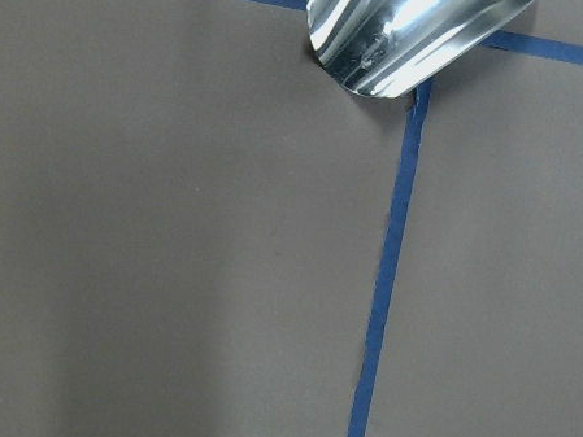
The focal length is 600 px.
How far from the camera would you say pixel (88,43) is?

Close to 33.6 cm.

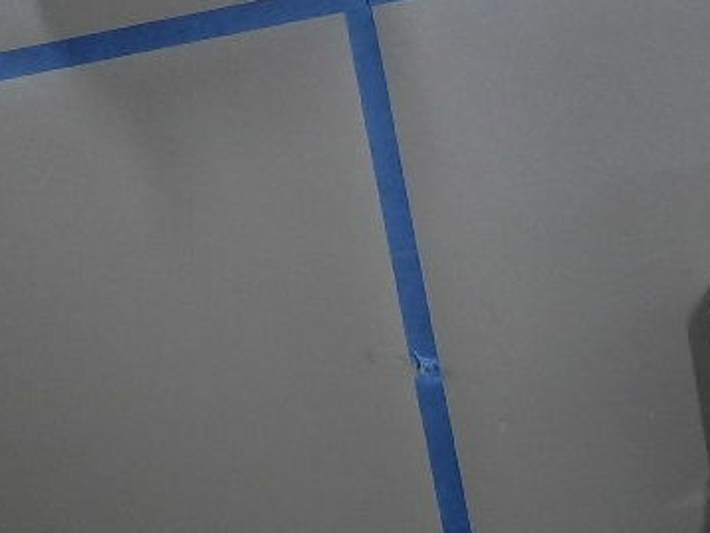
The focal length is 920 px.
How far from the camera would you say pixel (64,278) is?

Close to 31.9 cm.

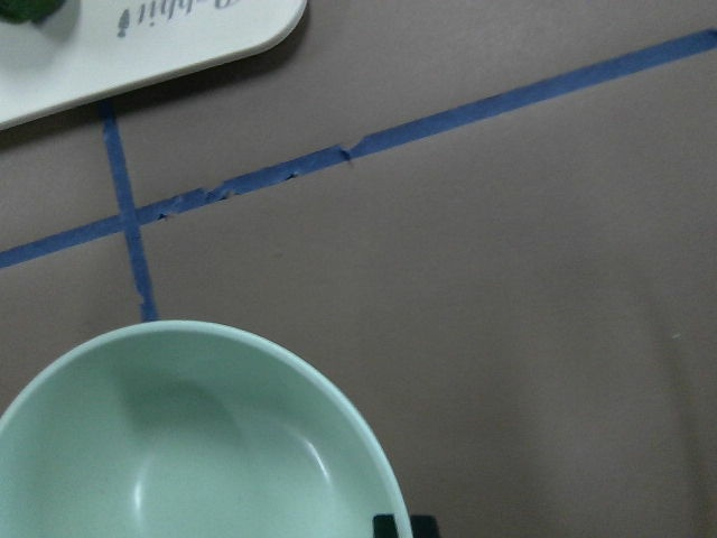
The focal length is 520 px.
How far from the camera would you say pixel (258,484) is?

Close to 18.9 cm.

